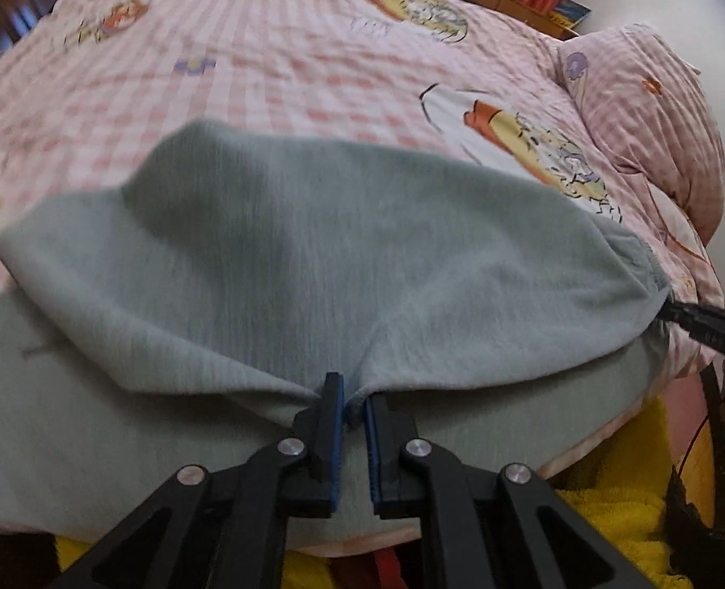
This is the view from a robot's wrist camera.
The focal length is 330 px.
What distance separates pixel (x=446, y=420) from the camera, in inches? Around 5.5 in.
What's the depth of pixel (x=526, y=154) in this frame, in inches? Around 13.6 in.
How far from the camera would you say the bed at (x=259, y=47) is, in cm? Around 32.2 cm.
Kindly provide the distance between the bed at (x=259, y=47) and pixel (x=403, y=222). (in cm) Around 36.2 cm.
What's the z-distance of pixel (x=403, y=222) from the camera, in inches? Around 6.9 in.
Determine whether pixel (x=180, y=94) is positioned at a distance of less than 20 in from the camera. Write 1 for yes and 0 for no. 1
